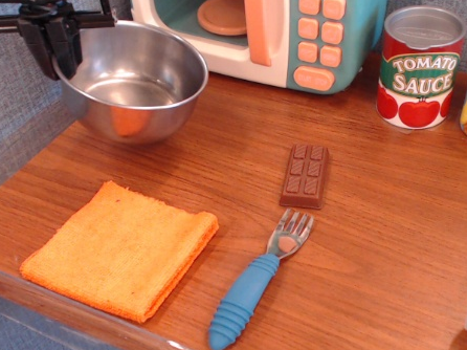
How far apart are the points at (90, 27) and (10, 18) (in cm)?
6.0
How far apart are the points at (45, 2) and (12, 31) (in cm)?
4.4
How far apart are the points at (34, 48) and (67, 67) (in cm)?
2.6
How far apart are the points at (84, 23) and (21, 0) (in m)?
0.044
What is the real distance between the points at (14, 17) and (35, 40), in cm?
2.5
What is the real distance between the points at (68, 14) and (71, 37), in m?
0.016
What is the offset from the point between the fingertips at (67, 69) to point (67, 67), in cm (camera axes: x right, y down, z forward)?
0.6, 0.3, -1.7
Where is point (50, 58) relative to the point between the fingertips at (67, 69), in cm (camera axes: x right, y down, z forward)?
-0.8, -0.5, -1.6
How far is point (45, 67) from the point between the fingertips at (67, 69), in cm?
2.0
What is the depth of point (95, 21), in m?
0.466
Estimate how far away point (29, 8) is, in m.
0.464
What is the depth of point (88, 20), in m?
0.466
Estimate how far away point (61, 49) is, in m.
0.473
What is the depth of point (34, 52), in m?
0.477
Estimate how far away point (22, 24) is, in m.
0.461
